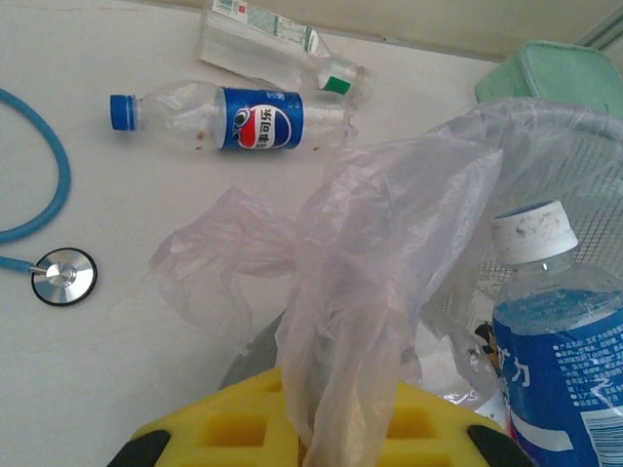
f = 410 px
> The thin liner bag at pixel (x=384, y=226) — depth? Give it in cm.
Somewhere near 8.4 cm.
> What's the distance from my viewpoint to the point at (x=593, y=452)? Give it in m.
Estimated at 0.153 m.
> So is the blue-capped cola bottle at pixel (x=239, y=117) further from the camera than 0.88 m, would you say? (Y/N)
N
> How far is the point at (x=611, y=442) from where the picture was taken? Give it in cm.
About 15.0 cm.
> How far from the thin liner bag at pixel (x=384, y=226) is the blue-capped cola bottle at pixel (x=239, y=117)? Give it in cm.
31.2 cm or so.
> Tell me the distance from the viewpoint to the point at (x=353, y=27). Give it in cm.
It's 57.6 cm away.
